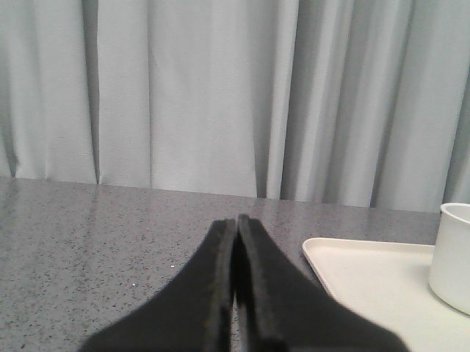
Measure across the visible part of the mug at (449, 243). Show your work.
Physical size ≈ 10.1 cm
Edge pixels: (449, 203), (449, 305)
Apparent size = 305 − 203 = 102 px
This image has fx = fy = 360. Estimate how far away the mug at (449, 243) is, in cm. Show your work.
Depth = focal length × physical size ÷ apparent size = 360 × 10.1 ÷ 102 = 35.6 cm
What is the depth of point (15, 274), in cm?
32.7
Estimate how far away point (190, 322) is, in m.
0.062
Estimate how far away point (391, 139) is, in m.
0.696
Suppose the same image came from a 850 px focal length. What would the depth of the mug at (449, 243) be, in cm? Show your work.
Depth = focal length × physical size ÷ apparent size = 850 × 10.1 ÷ 102 = 84.2 cm
